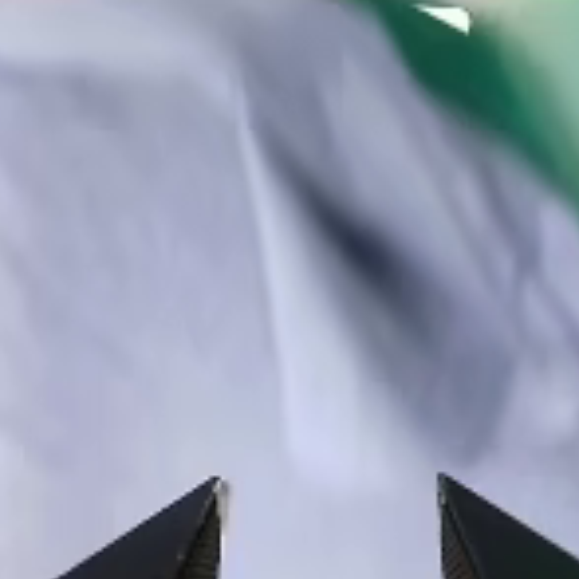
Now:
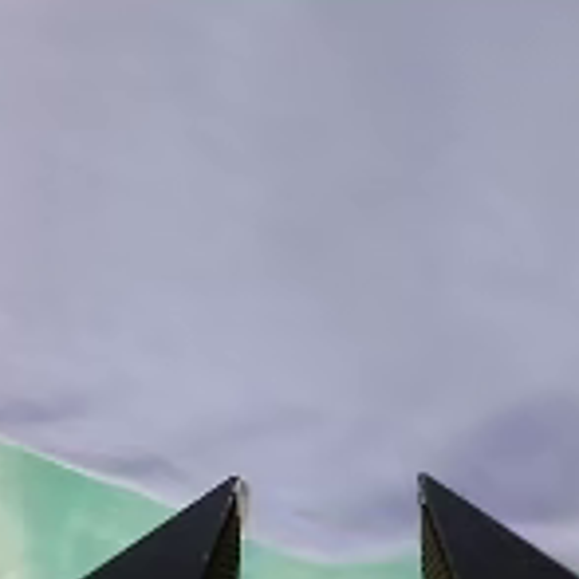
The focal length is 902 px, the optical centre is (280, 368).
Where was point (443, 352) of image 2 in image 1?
out of view
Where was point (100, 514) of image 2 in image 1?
out of view
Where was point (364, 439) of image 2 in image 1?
out of view
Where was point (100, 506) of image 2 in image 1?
out of view
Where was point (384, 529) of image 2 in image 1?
out of view
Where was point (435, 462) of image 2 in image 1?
out of view
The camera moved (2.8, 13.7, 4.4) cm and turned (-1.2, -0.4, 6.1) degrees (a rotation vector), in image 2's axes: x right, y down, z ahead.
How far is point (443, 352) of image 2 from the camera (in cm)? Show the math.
Same point in image 1: out of view, so can't triangulate
Depth: about 29.0 cm
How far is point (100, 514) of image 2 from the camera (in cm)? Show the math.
Same point in image 1: out of view, so can't triangulate
Depth: about 39.6 cm
